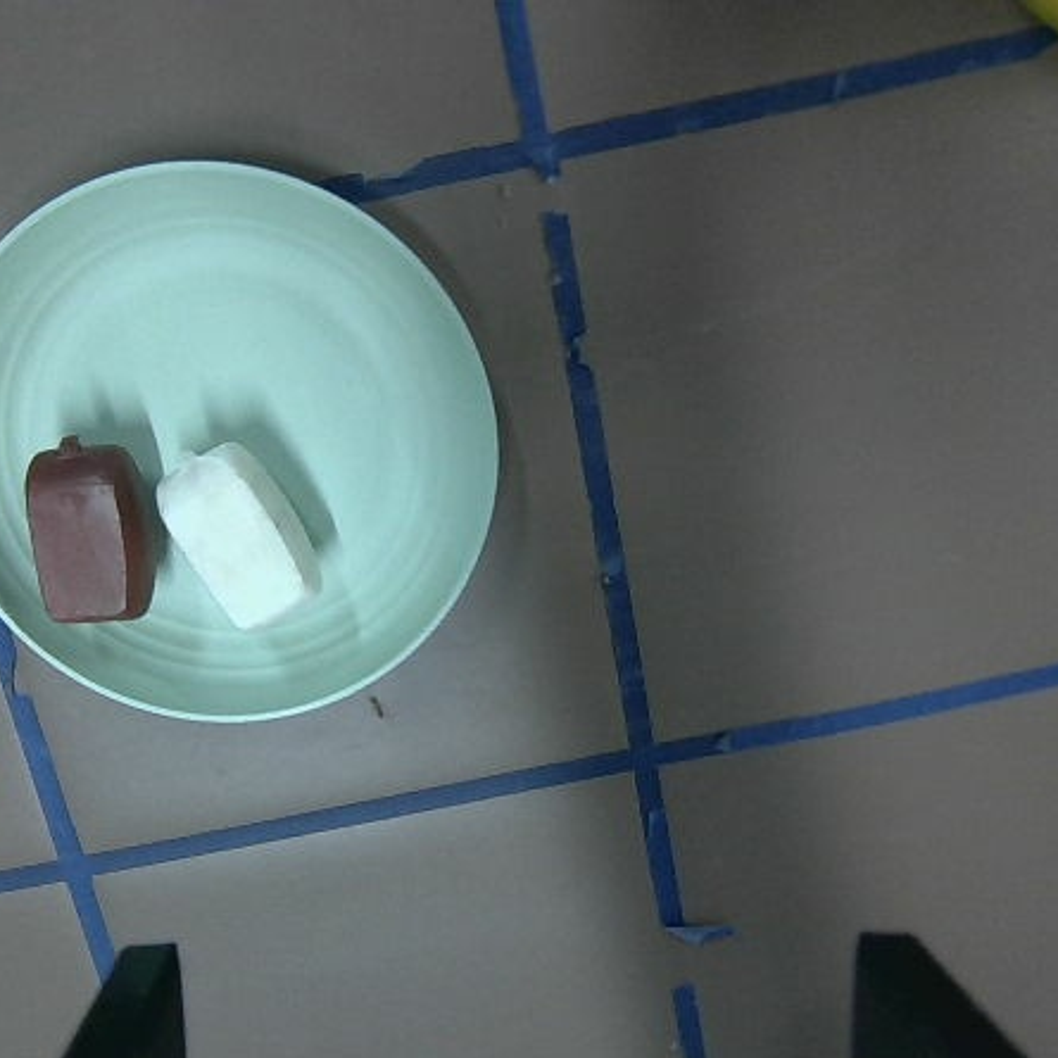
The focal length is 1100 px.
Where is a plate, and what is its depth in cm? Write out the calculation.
Pixel: (184, 307)
Edge pixels: (212, 162), (212, 719)
Span in the image = 719 - 162 = 557 px
Physical span ≈ 19.6 cm
Distance = focal length × physical span / span in the image = 1100 × 19.6 / 557 = 38.7 cm
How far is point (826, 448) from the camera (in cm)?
41.7
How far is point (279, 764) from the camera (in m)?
0.449
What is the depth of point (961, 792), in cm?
45.8
